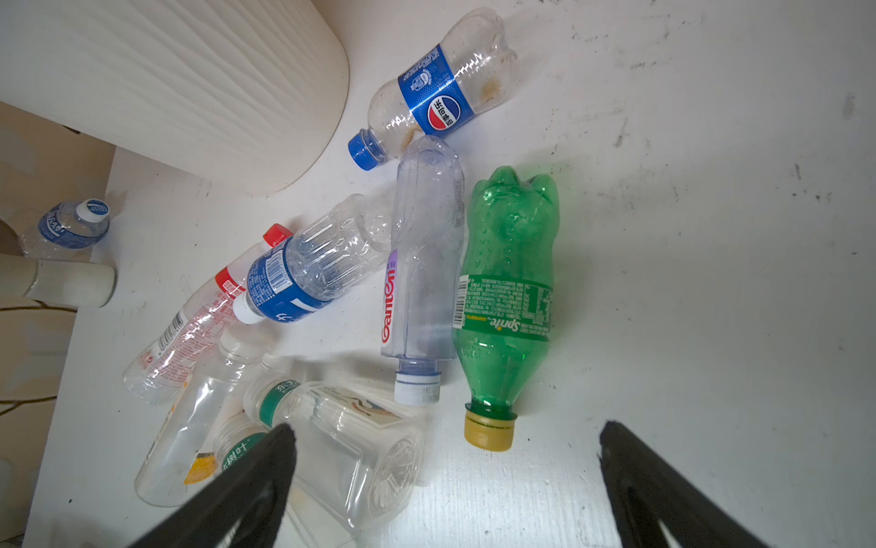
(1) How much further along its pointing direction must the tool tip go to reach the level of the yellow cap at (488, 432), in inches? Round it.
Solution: 2
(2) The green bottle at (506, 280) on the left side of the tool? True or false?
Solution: False
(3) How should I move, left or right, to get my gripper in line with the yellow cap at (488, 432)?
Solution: right
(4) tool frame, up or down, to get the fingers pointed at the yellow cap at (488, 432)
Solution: down
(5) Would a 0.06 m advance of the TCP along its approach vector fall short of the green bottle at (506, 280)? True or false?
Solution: True
